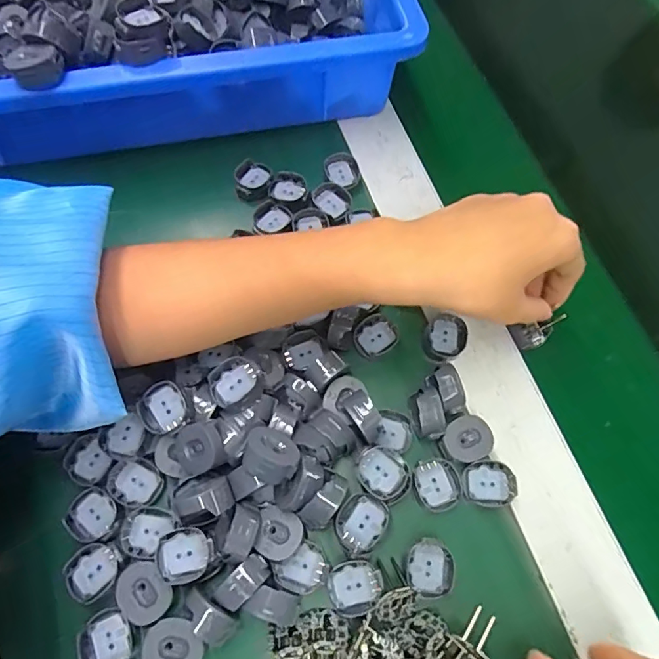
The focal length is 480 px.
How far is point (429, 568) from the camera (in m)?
0.250
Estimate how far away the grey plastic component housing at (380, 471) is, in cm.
26.1
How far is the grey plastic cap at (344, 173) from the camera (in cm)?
35.0
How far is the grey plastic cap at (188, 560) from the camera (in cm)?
24.4
